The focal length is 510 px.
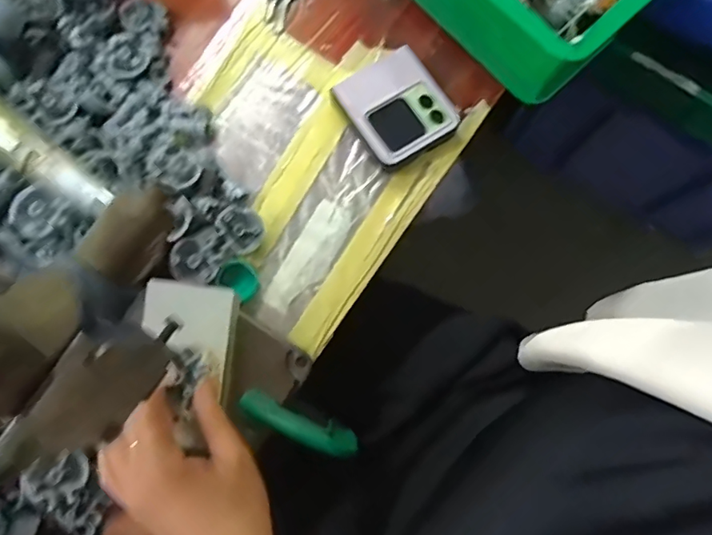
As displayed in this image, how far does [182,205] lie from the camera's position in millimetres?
386

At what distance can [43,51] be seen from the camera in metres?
0.42

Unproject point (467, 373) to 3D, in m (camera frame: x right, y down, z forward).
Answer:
(0.116, 0.110, 0.529)

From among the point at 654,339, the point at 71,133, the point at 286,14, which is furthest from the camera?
the point at 286,14

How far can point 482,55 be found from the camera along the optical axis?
1.423 ft

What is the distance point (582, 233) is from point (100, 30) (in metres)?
1.09

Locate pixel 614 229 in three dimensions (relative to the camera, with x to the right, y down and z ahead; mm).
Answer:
(601, -88, 1184)

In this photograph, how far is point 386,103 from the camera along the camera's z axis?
42.5 cm

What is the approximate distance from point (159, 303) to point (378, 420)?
258 mm

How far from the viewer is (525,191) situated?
122.7 centimetres

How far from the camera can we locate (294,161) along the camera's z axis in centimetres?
43.0

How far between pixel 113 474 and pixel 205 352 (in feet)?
0.29

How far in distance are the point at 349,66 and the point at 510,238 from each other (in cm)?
89.3

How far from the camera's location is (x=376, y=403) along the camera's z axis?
51.7 centimetres

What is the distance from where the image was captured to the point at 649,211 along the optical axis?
112.1 cm

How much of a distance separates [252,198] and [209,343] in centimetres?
13.5

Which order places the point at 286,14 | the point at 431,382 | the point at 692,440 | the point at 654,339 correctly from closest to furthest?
the point at 692,440 → the point at 654,339 → the point at 286,14 → the point at 431,382

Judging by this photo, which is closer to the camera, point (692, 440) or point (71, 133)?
point (692, 440)

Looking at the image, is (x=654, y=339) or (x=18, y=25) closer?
(x=654, y=339)

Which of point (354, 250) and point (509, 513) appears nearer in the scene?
point (509, 513)

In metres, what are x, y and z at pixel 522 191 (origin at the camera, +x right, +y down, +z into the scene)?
(0.402, -0.182, 1.228)

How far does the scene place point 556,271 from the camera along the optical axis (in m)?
1.24

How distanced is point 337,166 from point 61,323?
292 millimetres
